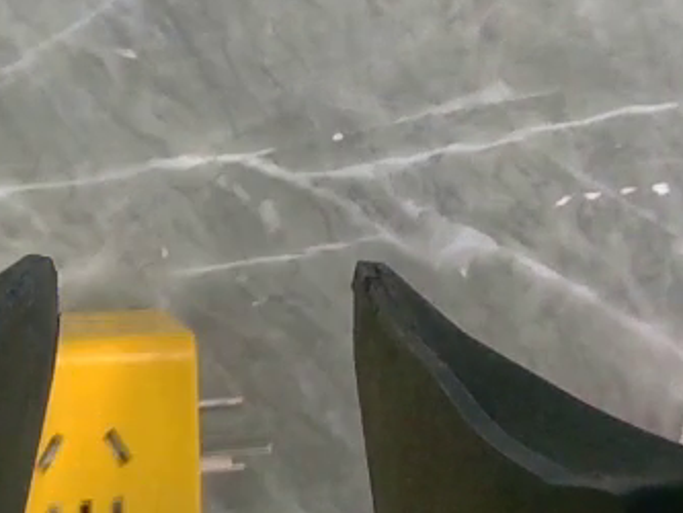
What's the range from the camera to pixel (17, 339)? approximately 11.7cm
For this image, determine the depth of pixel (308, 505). approximately 25.4cm
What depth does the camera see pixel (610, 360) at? approximately 26.8cm
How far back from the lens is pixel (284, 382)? approximately 25.1cm
